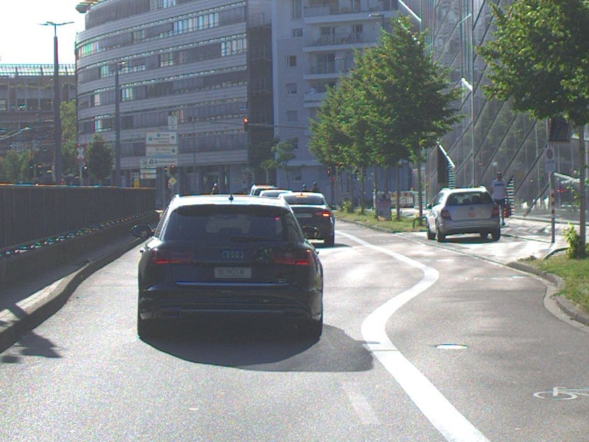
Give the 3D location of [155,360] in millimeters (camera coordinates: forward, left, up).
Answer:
(18177, 1218, -1213)

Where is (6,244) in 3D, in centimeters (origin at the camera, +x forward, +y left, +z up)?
(2691, 375, -30)

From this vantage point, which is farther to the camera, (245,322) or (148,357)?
(245,322)

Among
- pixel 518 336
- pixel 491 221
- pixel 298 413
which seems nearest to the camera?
pixel 298 413

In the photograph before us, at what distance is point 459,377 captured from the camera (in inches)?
666

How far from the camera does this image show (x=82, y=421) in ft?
44.0

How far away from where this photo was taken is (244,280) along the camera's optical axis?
1933 centimetres

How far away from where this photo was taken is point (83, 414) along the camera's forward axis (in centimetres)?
1391

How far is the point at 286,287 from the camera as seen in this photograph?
19.4 metres

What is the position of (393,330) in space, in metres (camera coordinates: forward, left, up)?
(21.99, -1.05, -1.15)

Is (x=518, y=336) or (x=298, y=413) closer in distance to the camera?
(x=298, y=413)

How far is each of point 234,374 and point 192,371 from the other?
35 centimetres

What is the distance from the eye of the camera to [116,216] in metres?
49.5

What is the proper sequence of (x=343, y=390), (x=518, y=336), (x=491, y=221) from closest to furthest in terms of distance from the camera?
1. (x=343, y=390)
2. (x=518, y=336)
3. (x=491, y=221)

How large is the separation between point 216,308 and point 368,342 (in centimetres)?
174

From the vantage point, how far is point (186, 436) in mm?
12782

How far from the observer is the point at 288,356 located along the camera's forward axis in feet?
61.3

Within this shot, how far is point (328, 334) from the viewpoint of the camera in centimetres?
2015

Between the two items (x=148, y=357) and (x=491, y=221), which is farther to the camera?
(x=491, y=221)

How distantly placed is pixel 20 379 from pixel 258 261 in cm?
376

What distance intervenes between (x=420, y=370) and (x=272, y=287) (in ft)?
7.84

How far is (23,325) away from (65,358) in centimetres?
223

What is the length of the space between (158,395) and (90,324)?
7559mm
